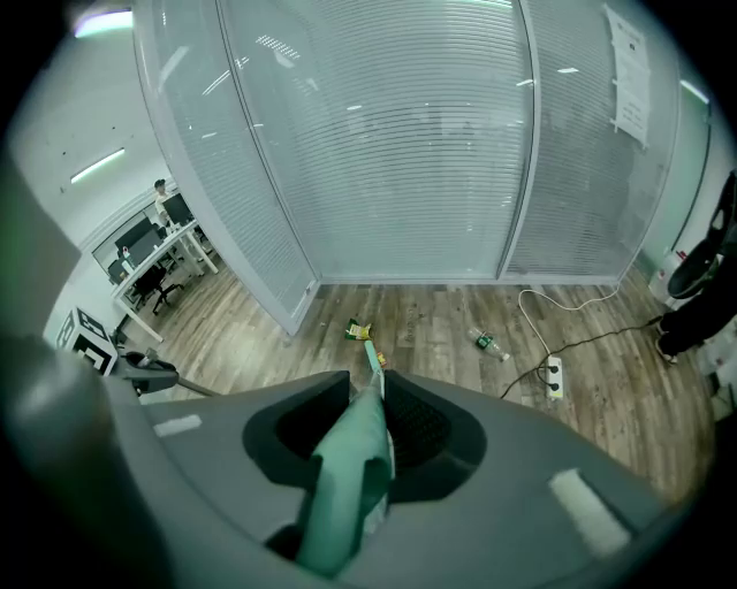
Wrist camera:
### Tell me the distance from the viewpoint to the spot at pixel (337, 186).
About 0.790 m from the camera.

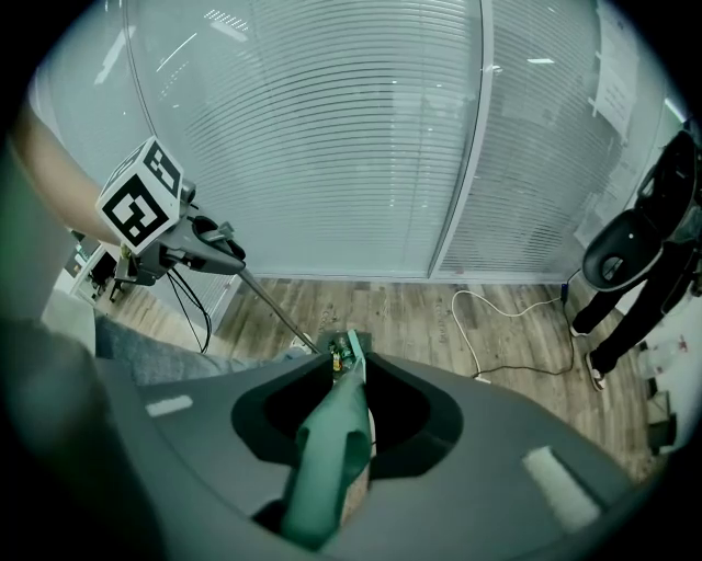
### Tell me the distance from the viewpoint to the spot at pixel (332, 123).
About 0.401 m from the camera.

